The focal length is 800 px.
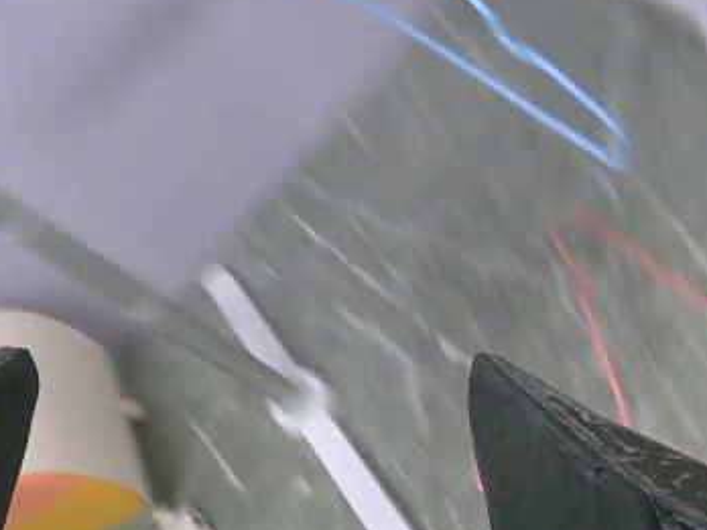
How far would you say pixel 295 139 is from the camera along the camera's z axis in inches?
34.24

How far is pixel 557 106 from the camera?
77.6 cm

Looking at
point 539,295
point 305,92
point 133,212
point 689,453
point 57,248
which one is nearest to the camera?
point 57,248

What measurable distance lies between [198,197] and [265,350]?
7.18 inches

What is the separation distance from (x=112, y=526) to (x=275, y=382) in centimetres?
18.6

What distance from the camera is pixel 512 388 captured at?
0.451 feet

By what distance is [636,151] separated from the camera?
72.5 centimetres

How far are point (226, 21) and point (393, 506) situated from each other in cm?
45.9

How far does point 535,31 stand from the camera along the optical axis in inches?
32.46

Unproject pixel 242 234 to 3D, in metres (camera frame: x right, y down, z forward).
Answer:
(-0.121, -0.033, 0.860)

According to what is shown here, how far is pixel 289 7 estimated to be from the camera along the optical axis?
77.5cm

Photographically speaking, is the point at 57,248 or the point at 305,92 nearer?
the point at 57,248

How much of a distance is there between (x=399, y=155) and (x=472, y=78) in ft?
0.358

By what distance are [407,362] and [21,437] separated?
0.586 meters

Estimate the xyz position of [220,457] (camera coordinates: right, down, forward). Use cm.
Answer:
(-12.8, 18.5, 75.3)

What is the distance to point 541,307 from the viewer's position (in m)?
0.696

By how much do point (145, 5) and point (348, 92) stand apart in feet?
0.897

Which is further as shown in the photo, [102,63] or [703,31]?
[703,31]

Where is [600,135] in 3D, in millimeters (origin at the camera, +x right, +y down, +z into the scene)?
(223, -118, 745)

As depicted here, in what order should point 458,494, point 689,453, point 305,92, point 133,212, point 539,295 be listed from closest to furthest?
point 689,453
point 458,494
point 539,295
point 133,212
point 305,92

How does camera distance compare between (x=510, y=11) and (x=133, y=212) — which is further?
(x=510, y=11)

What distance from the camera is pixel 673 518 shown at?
8.3cm

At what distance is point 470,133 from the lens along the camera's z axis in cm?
80.2
